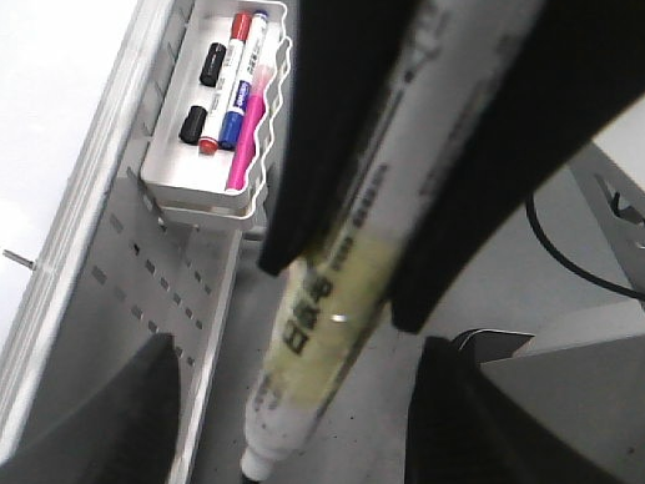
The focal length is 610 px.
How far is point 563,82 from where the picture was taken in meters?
0.078

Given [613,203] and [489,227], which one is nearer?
[489,227]

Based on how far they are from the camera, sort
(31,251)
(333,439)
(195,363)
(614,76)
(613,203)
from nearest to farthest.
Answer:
(614,76) → (31,251) → (613,203) → (195,363) → (333,439)

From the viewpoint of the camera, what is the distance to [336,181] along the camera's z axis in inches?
3.68

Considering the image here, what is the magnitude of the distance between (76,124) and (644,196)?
14.63 inches

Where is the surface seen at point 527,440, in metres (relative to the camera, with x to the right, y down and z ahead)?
(0.026, 0.026, 0.084)

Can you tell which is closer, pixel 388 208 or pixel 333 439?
pixel 388 208

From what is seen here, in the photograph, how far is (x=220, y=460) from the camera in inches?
42.64

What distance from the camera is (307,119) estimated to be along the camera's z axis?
0.089 metres

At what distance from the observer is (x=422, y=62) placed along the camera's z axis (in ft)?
0.260

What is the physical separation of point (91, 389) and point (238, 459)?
70.6 cm

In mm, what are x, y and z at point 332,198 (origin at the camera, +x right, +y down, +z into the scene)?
(2, -7, 95)

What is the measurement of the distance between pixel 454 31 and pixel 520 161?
0.067 ft

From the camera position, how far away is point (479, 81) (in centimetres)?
7.9

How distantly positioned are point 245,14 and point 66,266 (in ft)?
1.139

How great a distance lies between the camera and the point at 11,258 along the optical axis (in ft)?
0.899

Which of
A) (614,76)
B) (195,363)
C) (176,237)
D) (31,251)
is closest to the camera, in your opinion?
(614,76)

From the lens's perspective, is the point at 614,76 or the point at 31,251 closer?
the point at 614,76

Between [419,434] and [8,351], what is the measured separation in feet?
0.711

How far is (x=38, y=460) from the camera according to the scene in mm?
71

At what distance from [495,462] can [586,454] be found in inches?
24.05

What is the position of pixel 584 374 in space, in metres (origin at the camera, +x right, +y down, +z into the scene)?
(0.262, 0.132, 0.644)

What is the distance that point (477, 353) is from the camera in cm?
98.7
